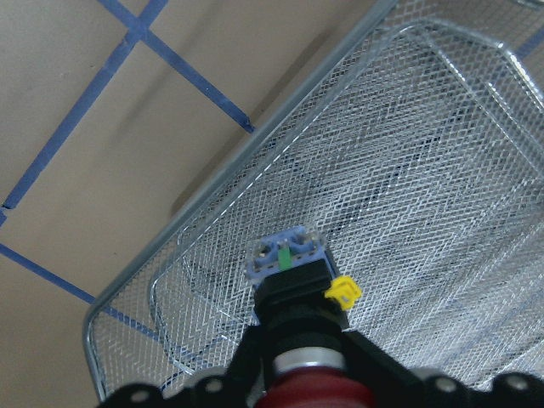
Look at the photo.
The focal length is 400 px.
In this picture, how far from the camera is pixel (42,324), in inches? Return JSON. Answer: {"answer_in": 15.9}
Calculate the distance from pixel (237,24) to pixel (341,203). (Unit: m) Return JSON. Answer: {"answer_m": 0.162}
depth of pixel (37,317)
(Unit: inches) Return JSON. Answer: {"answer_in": 15.7}
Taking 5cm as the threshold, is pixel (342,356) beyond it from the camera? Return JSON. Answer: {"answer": true}
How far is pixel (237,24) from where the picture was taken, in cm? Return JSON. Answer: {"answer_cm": 29.5}
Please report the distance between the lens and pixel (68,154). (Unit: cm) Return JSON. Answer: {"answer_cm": 32.9}
